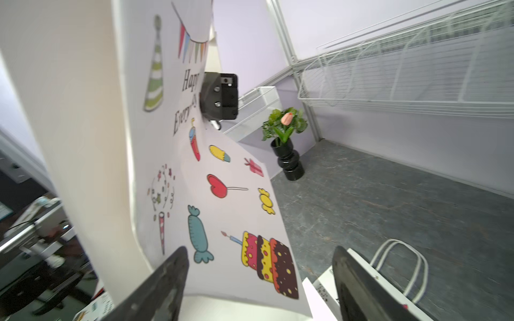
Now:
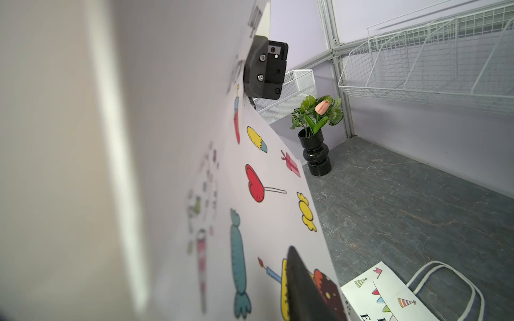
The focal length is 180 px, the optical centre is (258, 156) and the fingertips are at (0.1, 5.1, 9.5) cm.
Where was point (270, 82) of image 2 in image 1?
[227, 106]
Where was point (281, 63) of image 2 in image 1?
[234, 91]
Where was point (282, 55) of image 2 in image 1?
[234, 84]
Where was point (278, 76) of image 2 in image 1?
[233, 100]
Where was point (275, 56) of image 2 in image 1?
[229, 84]
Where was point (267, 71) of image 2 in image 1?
[223, 98]
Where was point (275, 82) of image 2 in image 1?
[232, 105]
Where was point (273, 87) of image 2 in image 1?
[230, 110]
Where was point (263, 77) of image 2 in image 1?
[220, 103]
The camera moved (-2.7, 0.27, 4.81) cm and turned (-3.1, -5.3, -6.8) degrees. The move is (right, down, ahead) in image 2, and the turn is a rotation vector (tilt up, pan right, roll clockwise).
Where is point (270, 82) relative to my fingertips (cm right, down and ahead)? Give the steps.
Same point in image 1: (227, 106)
Lens distortion: small
With the camera's turn undone = (227, 106) rotated by (3.1, 5.3, 6.8) degrees = (250, 94)
Parallax in x = 250 - 270 = -20 px
Pixels from centre = 250 - 258 = -8 px
Depth = (focal length × move right - pixels from centre × move ahead) / parallax = (180 × (-2.7) - (-8) × 4.81) / (-20) = (-486 - (-38.48)) / (-20) = -447.52 / (-20) = 22.4 cm
Right of the camera ≈ 1.5 cm
Down from the camera ≈ -8.5 cm
From the fingertips = (right, down, depth) - fingertips = (1.5, -8.5, 22.4) - (0.1, 5.1, 9.5) = (1.4, -13.6, 12.9) cm
Is that point where the fingertips would close? no
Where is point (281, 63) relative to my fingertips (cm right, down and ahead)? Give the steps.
Same point in image 1: (234, 91)
Lens distortion: small
With the camera's turn undone = (234, 91) rotated by (3.1, 5.3, 6.8) degrees = (259, 79)
Parallax in x = 259 - 281 = -22 px
Pixels from centre = 259 - 258 = 1 px
Depth = (focal length × move right - pixels from centre × move ahead) / parallax = (180 × (-2.7) - 1 × 4.81) / (-22) = (-486 - 4.81) / (-22) = -490.81 / (-22) = 22.3 cm
Right of the camera ≈ 2.9 cm
Down from the camera ≈ -10.7 cm
From the fingertips = (right, down, depth) - fingertips = (2.9, -10.7, 22.3) - (0.1, 5.1, 9.5) = (2.8, -15.8, 12.8) cm
Is that point where the fingertips would close? no
